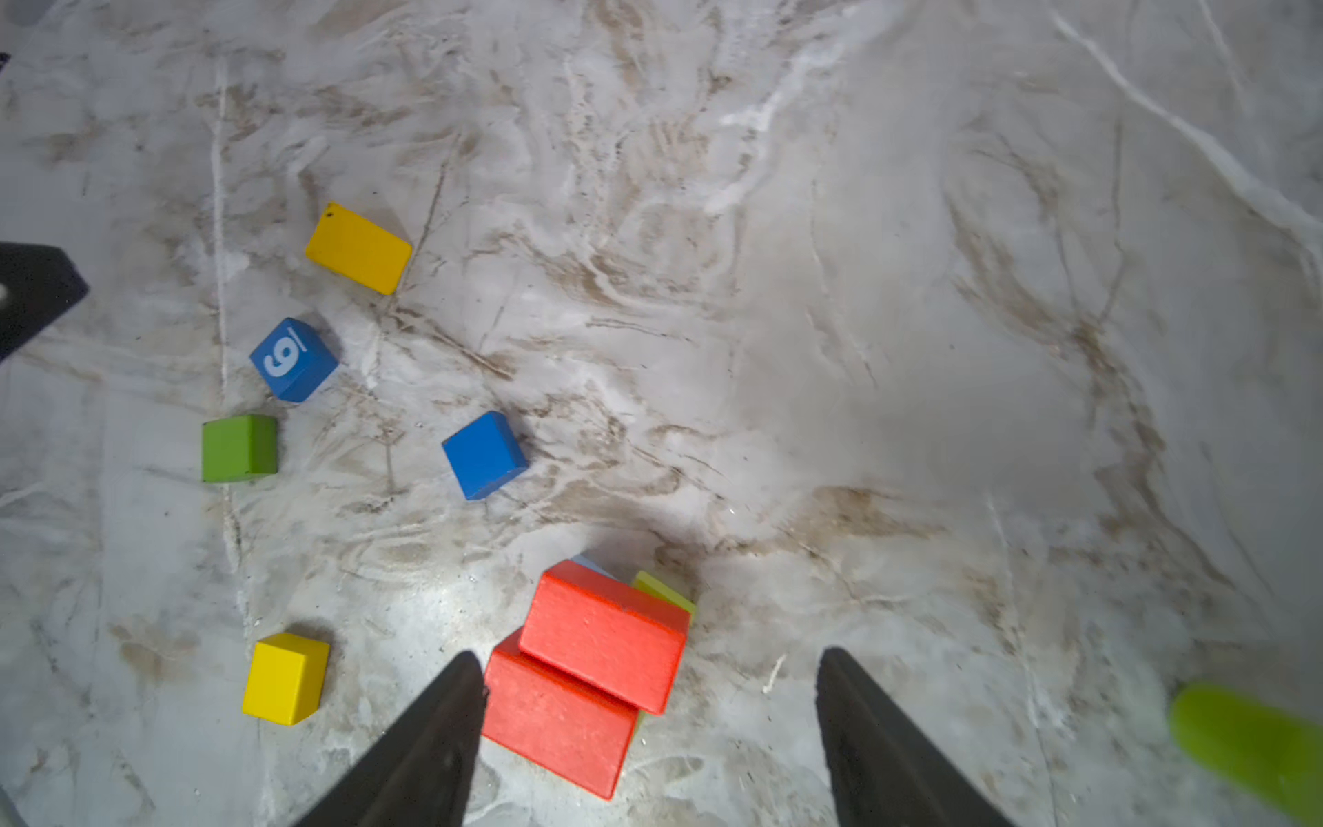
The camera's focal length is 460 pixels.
**If this photo were flipped upside down, would the yellow cube @ (282, 696) appear above the blue cube @ (484, 455)?**
yes

**If the green cube @ (241, 437) were pushed sideways until it fit snugly against the blue cube @ (484, 455), which way would it travel in the photo, left or right?**
right

**Moving the green cube @ (241, 437) the greatest distance sideways to touch a side border, which border, right or left, would it touch?**
right

**Which direction, left or right, would the blue cube @ (484, 455) need to go to end up on the other side of the yellow cube @ (282, 696) as seen by the camera?**
left

